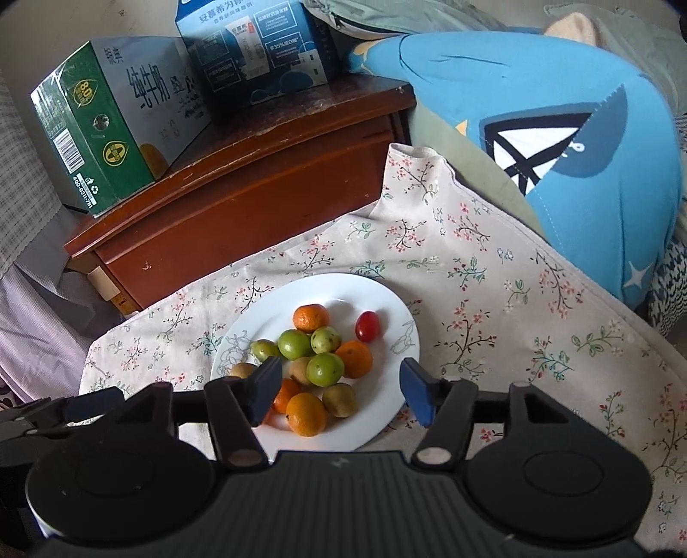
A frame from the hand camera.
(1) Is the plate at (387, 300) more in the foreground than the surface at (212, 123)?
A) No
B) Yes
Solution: B
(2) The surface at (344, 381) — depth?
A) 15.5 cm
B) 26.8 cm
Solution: B
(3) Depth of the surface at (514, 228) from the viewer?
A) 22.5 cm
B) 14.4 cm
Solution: A
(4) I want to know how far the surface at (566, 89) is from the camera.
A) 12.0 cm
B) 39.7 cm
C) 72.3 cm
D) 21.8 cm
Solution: A
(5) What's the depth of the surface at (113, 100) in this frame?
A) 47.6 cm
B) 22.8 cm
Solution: B
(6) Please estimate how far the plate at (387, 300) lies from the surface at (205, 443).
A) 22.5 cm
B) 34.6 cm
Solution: A
